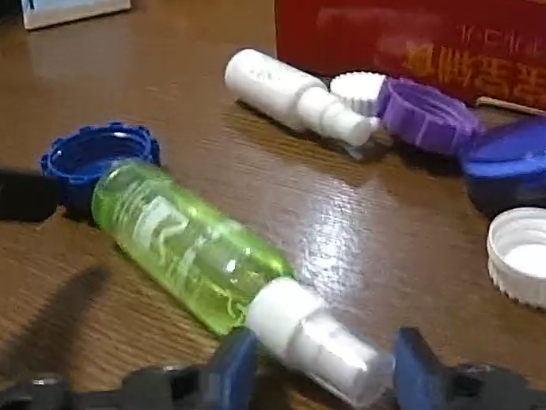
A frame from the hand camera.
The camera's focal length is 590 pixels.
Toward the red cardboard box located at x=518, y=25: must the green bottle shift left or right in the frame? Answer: Right
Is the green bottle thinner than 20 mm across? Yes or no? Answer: No
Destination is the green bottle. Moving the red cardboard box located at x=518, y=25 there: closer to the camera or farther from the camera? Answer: Closer
